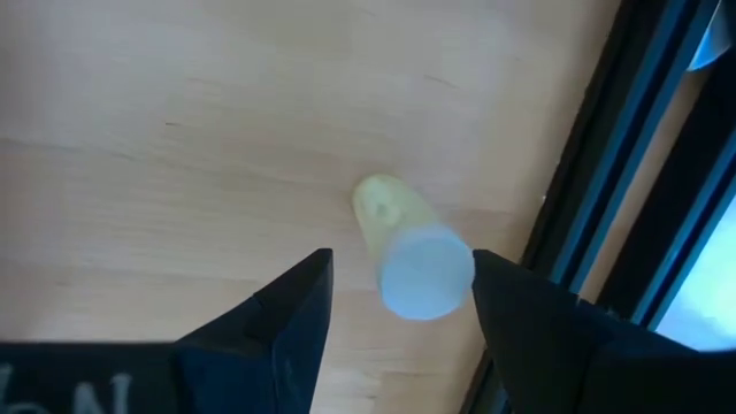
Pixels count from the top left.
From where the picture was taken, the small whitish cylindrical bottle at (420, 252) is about 9 centimetres away.
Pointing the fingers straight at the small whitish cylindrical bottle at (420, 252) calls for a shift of 0 centimetres right and 1 centimetre up.
